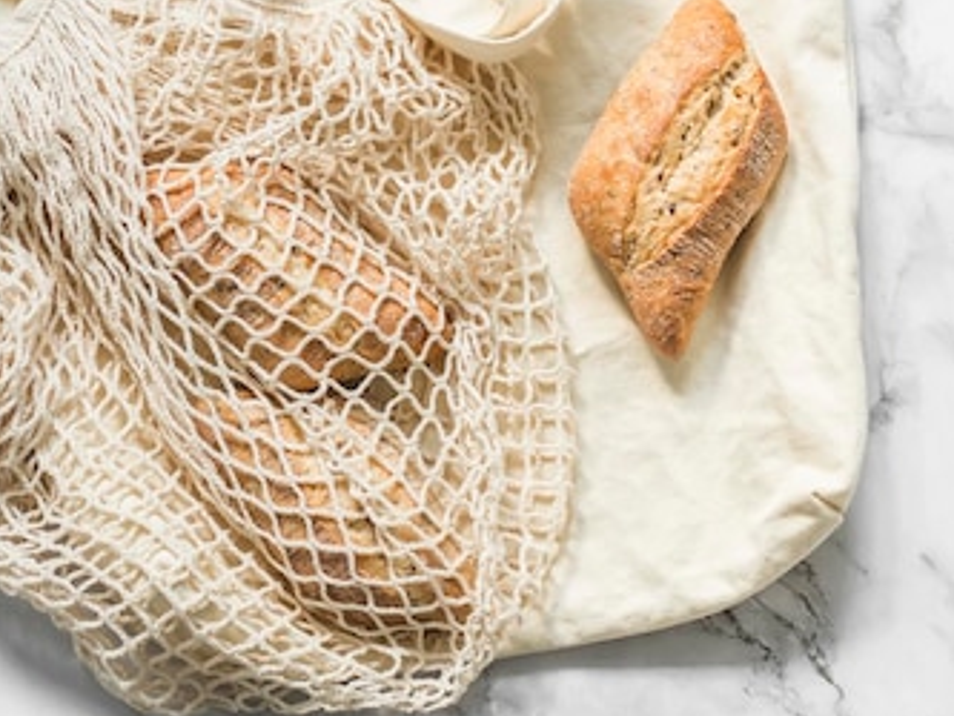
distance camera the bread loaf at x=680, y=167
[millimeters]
Estimated at 1090 mm.
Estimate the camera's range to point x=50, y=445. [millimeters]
Around 1104 mm.
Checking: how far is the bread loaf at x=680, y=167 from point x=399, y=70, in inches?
It comes to 5.0 in.
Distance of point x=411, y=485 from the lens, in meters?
About 1.097 m.
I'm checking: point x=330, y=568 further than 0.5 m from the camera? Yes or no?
yes
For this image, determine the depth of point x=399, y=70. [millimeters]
It's 1102 mm away.
